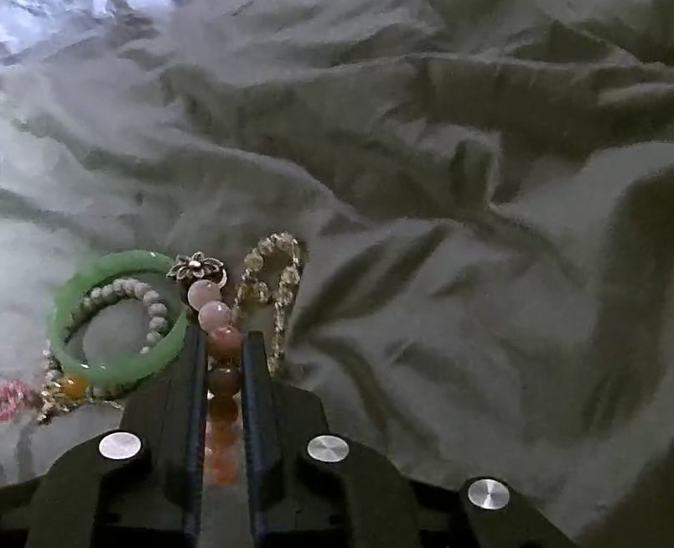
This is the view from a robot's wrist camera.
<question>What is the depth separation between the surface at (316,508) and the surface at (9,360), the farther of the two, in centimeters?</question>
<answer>Approximately 15.3 cm</answer>
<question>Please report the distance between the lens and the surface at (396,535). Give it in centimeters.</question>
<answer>Approximately 6.3 cm</answer>
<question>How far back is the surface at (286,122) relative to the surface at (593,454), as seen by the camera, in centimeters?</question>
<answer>Approximately 11.1 cm</answer>
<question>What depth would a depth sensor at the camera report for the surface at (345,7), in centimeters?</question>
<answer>Approximately 31.1 cm</answer>
